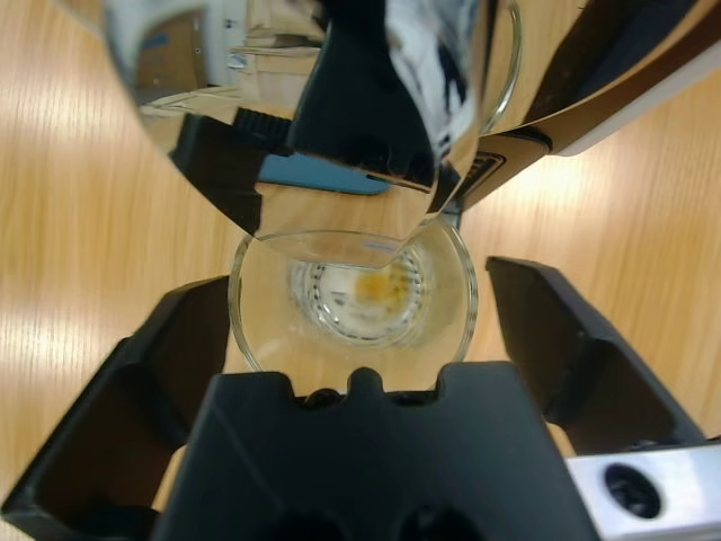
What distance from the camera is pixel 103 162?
0.682 feet

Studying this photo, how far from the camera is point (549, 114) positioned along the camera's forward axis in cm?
6.2

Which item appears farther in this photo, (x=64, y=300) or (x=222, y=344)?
(x=64, y=300)

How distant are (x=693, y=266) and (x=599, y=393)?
0.592ft

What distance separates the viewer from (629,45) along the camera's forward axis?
0.046 meters

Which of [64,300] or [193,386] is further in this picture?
[64,300]

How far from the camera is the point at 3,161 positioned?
0.212 m

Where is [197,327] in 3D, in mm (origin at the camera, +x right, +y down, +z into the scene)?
(-48, 10, 94)

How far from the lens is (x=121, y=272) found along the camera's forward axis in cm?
21.3

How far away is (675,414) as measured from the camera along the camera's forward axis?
5.8 cm

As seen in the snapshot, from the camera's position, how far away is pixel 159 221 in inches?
8.20

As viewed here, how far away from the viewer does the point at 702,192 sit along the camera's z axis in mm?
185

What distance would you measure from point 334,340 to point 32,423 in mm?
226

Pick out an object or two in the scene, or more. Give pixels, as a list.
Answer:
- glass (350, 300)

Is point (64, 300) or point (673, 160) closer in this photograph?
point (673, 160)

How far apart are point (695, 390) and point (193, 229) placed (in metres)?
0.319

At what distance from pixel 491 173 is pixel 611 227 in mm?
136

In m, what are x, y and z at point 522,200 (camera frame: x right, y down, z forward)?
(0.089, -0.053, 0.193)
